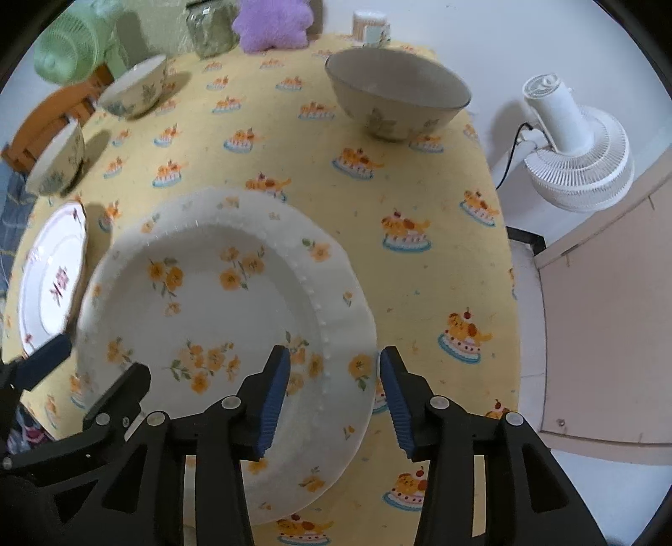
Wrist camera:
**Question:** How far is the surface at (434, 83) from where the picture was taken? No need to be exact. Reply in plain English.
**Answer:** The range from the camera to the surface at (434, 83) is 18 centimeters.

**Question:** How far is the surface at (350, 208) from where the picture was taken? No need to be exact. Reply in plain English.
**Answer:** The range from the camera to the surface at (350, 208) is 19 centimeters.

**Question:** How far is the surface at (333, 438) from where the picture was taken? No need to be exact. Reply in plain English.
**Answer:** The range from the camera to the surface at (333, 438) is 11 centimeters.

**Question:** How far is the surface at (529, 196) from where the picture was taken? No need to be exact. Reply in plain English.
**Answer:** The range from the camera to the surface at (529, 196) is 71 centimeters.

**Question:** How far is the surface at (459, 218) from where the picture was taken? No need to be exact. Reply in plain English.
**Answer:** The range from the camera to the surface at (459, 218) is 19 centimeters.

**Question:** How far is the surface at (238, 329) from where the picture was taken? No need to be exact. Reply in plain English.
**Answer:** The range from the camera to the surface at (238, 329) is 15 centimeters.

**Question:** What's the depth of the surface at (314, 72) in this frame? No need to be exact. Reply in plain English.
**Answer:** The range from the camera to the surface at (314, 72) is 25 centimeters.

